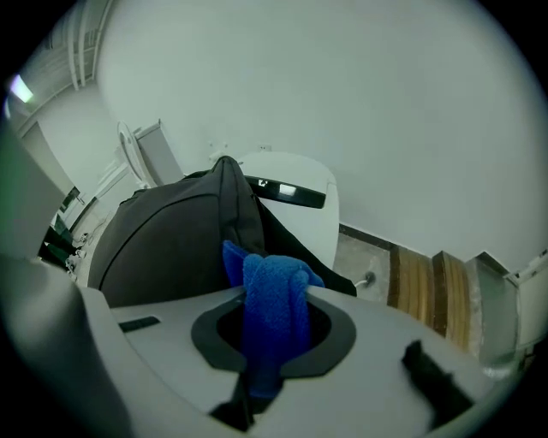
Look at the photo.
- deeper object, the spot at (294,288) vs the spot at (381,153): spot at (381,153)
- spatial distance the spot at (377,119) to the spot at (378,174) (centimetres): 22.4
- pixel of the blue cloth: (276,291)
